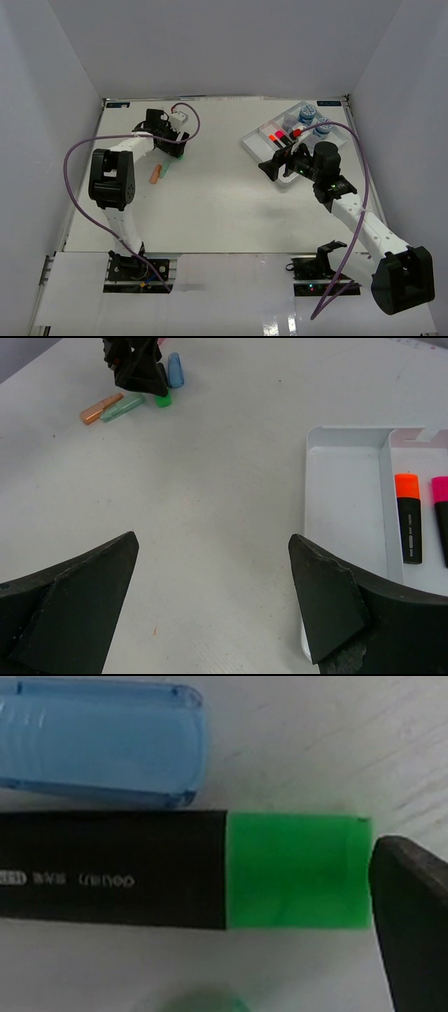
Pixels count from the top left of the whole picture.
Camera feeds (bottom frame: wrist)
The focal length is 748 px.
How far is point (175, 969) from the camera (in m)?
0.183
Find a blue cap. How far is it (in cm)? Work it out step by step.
Pixel: (18, 739)
Edges: (14, 788), (21, 679)
Size in pixels = √((21 - 14)² + (788 - 679)²) = 109 px
Actual size ≈ 2.4 cm
Distance from the camera = focal length × actual size / size in pixels = 748 × 2.4 / 109 = 16.5 cm
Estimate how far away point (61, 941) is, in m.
0.184
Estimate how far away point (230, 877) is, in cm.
16.0
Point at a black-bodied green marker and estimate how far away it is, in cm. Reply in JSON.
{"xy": [166, 872], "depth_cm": 16.2}
